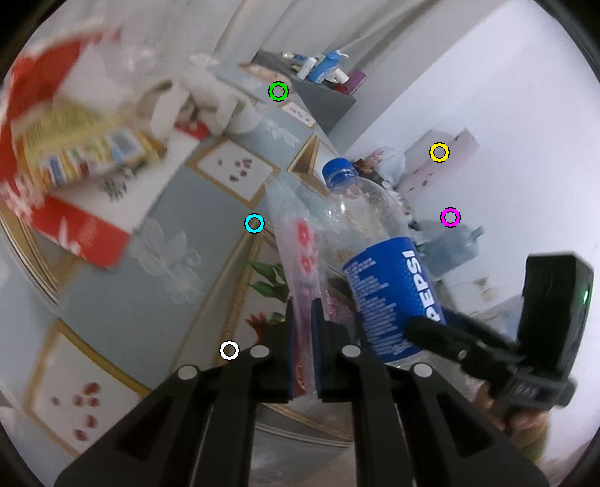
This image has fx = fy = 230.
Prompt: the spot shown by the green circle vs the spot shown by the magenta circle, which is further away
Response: spot shown by the magenta circle

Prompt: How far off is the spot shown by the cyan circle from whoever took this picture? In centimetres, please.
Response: 16.9

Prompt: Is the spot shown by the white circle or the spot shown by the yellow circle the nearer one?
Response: spot shown by the white circle

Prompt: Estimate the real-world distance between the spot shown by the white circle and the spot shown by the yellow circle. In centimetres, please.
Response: 159.5

